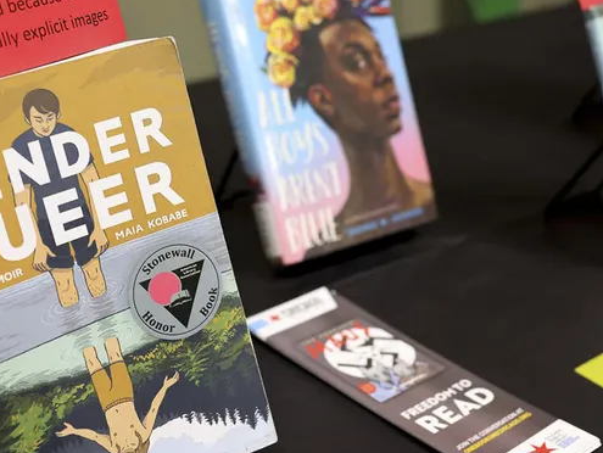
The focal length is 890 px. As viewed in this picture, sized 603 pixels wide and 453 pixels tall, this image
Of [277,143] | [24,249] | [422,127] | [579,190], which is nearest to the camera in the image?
[24,249]

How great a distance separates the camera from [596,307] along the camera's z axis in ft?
2.75

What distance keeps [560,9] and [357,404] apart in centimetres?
140

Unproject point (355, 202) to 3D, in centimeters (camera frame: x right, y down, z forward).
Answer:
(6, -2, 92)

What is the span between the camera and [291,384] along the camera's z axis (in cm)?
76

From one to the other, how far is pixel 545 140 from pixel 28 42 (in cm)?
83

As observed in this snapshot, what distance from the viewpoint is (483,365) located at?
758mm

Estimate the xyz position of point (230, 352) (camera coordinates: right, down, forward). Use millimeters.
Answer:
(-51, 92, 651)

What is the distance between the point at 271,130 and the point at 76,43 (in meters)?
0.29

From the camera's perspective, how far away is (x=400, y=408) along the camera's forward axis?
0.70 m

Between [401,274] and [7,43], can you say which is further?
[401,274]

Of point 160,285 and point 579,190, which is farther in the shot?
point 579,190

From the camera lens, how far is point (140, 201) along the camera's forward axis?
61 centimetres

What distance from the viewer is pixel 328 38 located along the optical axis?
36.0 inches

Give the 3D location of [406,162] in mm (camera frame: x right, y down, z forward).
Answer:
(114, -69, 959)

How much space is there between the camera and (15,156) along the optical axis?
1.84 feet

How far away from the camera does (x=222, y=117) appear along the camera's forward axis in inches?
50.9

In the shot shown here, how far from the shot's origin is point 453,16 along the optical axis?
8.85 feet

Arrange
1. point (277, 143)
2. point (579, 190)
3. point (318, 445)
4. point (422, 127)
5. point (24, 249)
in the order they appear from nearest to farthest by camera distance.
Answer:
point (24, 249) < point (318, 445) < point (277, 143) < point (579, 190) < point (422, 127)

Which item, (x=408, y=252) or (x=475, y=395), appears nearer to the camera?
(x=475, y=395)

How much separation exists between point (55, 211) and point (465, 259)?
0.49 meters

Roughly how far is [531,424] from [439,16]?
7.09 feet

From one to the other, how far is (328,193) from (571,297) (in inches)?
10.3
